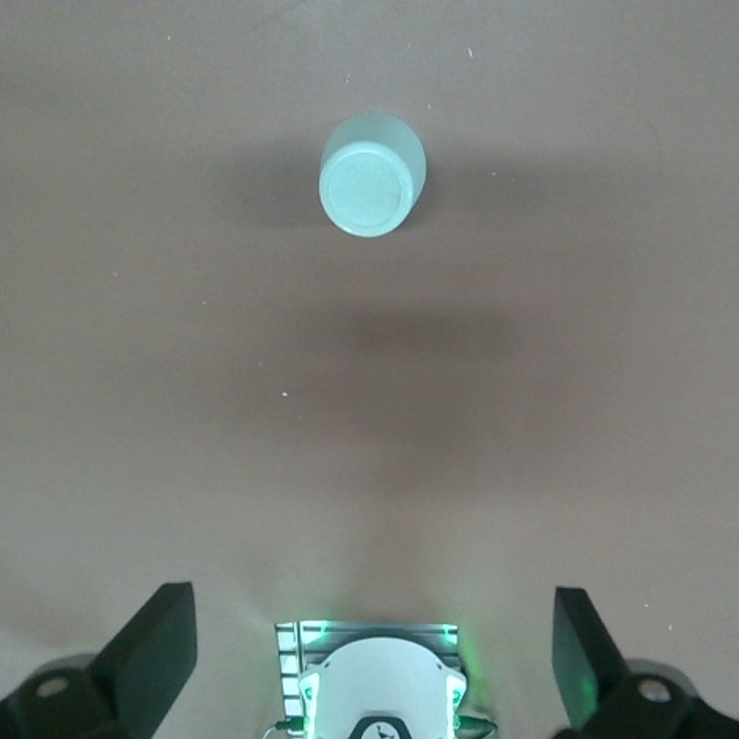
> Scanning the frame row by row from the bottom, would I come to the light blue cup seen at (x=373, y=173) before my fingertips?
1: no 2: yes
1
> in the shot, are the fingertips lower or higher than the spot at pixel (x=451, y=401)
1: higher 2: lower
2
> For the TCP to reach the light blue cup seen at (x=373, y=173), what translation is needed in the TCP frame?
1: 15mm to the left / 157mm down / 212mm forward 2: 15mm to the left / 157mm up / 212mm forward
2
